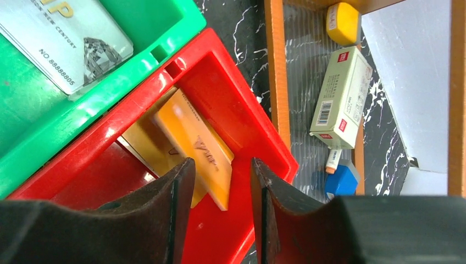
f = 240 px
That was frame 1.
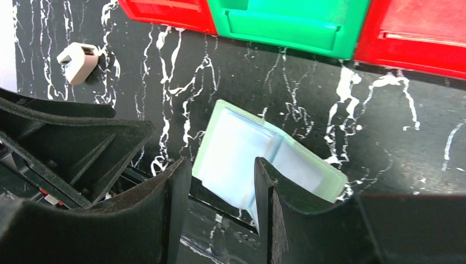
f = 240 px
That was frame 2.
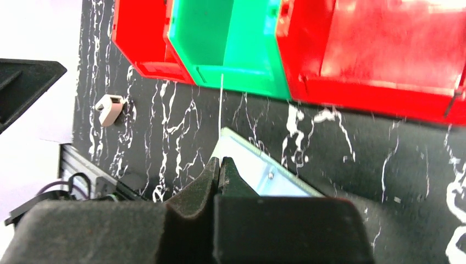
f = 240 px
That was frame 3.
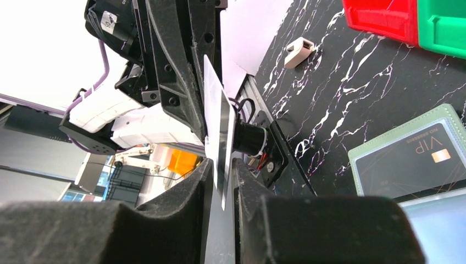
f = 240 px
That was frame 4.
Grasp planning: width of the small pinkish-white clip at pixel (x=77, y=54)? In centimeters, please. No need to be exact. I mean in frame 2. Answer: 5 cm
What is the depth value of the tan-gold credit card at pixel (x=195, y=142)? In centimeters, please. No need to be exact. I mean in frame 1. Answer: 18 cm
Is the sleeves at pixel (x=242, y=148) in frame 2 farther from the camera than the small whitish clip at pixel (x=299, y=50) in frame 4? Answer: No
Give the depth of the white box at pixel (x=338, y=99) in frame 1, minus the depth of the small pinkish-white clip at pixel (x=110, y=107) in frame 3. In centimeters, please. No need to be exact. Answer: -16 cm
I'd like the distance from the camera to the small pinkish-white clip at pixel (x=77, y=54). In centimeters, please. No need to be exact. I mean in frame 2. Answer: 33 cm
